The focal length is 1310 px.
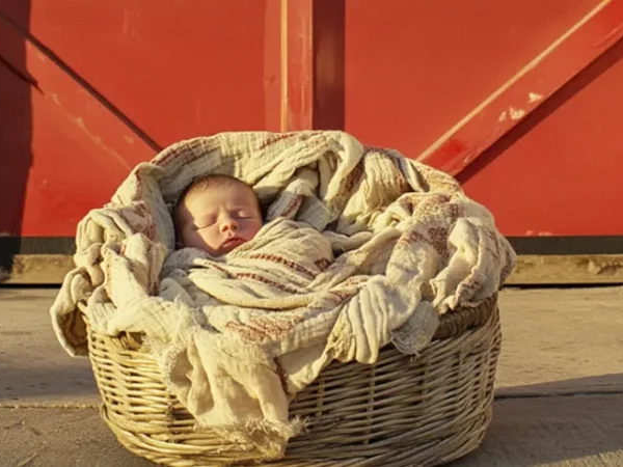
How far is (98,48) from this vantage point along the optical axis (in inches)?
204

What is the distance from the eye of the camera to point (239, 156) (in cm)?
334

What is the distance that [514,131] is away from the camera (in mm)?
5239

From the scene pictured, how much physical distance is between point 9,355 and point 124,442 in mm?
1252

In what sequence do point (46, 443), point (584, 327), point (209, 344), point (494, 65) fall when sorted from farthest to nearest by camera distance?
point (494, 65), point (584, 327), point (46, 443), point (209, 344)

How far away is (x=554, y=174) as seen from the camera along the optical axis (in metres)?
5.26

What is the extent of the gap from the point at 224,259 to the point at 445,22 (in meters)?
2.55

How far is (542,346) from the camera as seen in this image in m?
4.03

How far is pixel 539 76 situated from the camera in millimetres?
5185

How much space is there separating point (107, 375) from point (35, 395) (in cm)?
69

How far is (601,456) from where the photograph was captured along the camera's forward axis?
2723 mm

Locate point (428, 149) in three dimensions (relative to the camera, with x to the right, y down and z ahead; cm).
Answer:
(46, -33, 521)

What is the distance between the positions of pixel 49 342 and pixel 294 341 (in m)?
1.85

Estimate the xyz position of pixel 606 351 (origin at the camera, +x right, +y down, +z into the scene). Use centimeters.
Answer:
(88, 35, 393)

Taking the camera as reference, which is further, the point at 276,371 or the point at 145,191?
the point at 145,191

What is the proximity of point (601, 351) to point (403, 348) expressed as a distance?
163 cm

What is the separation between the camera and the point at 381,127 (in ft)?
17.1

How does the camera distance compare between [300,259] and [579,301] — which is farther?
[579,301]

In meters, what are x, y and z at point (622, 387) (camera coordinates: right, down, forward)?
(0.80, 0.39, 3.36)

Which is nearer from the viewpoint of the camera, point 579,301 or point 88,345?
point 88,345

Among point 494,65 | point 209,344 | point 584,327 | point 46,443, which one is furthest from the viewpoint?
point 494,65

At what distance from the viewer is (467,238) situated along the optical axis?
8.95ft

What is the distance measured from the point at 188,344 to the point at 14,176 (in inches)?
118
